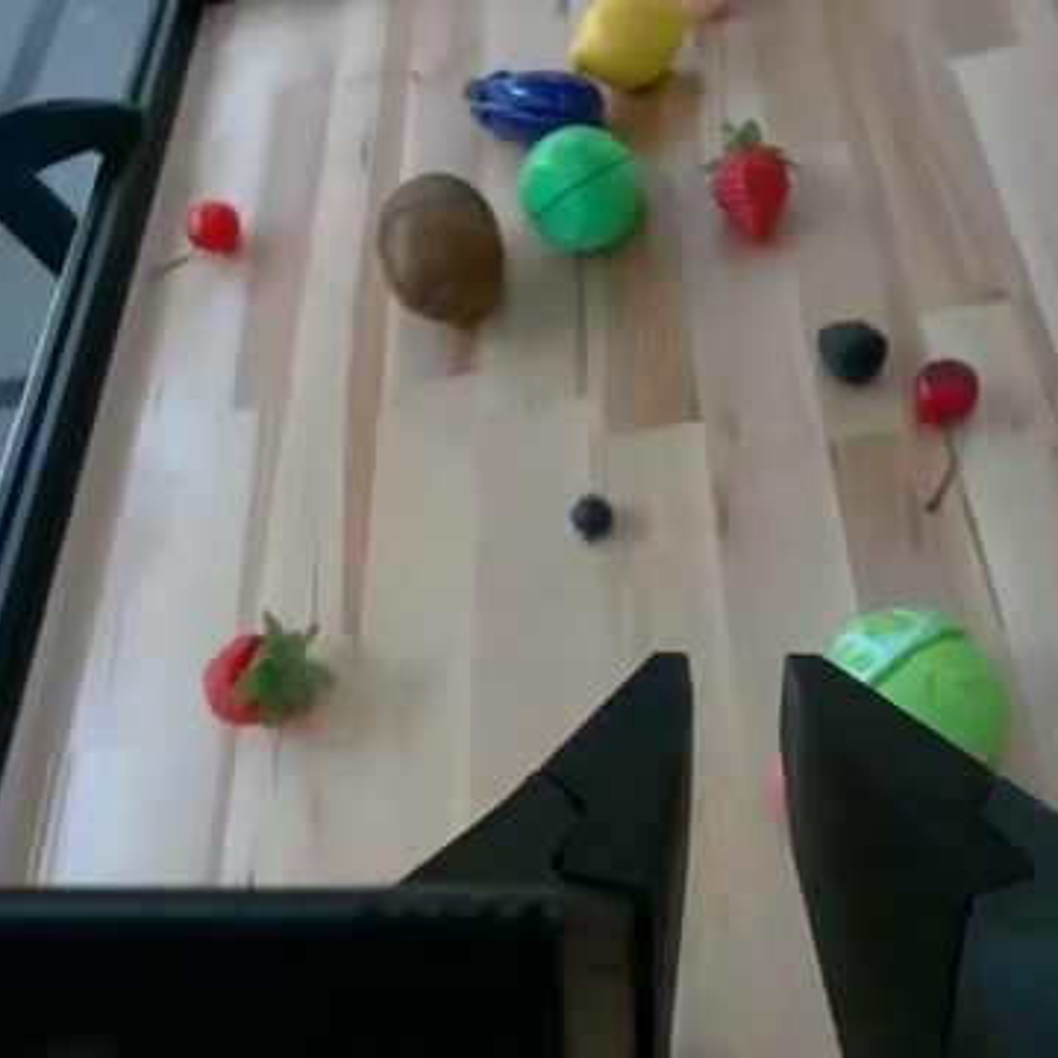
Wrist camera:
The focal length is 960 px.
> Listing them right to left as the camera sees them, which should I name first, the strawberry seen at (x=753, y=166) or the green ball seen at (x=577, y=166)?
the strawberry
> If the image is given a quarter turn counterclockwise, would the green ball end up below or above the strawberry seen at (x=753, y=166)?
below
